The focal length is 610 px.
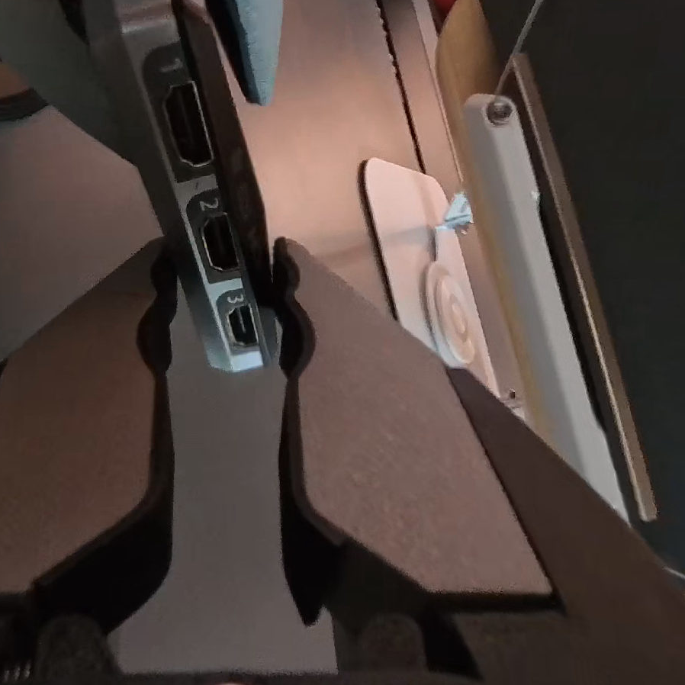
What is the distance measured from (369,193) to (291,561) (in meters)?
0.325

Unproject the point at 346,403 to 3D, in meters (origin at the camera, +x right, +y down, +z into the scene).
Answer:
(-0.001, 0.008, 0.090)

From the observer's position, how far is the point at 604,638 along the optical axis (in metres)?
0.068

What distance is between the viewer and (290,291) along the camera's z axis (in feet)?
0.376

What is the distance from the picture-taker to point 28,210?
0.517ft

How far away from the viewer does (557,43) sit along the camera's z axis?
0.301 m

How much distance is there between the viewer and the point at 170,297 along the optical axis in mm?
123

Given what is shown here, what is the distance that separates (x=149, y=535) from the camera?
0.230 feet

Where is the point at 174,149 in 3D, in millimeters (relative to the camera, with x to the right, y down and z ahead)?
(-28, -32, 95)

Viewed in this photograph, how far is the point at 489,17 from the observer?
11.68 inches

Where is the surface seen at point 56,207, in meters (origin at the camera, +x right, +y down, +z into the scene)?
(-0.086, -0.040, 0.167)

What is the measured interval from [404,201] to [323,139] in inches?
4.03

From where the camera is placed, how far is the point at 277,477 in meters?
0.241

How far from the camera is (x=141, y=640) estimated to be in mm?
167
